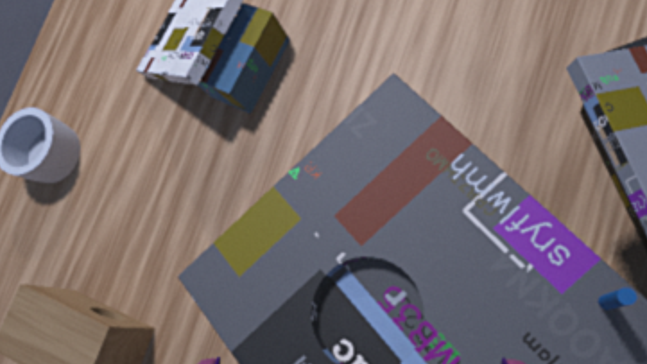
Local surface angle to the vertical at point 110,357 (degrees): 0°
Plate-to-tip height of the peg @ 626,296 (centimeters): 3.0 cm
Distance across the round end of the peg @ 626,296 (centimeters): 0.5 cm
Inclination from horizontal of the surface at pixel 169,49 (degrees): 31°
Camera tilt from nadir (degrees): 22°
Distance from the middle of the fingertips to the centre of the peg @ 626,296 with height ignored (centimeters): 7.4 cm
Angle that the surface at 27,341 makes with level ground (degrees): 0°
